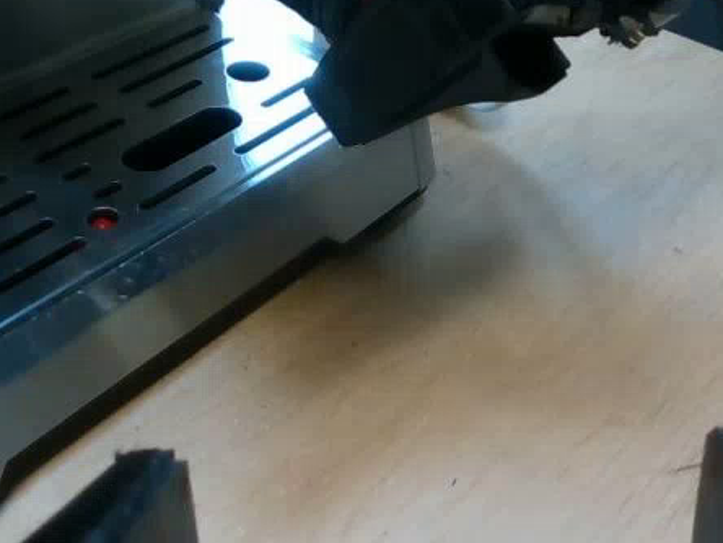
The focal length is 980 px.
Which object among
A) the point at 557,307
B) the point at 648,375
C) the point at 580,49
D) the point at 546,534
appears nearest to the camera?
the point at 546,534

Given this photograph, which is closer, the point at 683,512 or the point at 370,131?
the point at 370,131

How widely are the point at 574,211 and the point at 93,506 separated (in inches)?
15.69

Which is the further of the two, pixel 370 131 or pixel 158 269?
pixel 158 269

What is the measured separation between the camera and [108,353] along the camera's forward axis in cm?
32.6

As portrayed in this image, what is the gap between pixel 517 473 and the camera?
0.348m

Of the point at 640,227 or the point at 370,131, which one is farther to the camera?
the point at 640,227

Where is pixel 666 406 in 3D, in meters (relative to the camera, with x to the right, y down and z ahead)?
(0.119, 0.053, 0.379)

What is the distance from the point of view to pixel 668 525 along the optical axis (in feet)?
1.102

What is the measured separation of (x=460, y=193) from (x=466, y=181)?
1.1 cm

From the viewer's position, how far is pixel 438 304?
415 mm

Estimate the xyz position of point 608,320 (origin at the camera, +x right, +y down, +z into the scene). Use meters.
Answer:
(0.105, 0.021, 0.416)

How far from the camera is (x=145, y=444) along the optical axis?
34.6 centimetres

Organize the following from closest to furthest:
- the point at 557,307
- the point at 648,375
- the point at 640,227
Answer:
the point at 648,375, the point at 557,307, the point at 640,227

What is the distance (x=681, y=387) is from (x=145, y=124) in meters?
0.236

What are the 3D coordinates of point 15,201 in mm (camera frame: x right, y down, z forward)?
(-120, -24, 353)

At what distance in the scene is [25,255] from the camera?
331 millimetres

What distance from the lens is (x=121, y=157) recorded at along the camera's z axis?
37.8cm

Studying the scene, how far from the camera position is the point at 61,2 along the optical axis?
0.413 metres

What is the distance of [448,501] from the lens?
33.7 cm

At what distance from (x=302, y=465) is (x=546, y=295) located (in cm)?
14.1

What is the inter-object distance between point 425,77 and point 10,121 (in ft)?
0.653

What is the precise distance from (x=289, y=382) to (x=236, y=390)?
20 mm
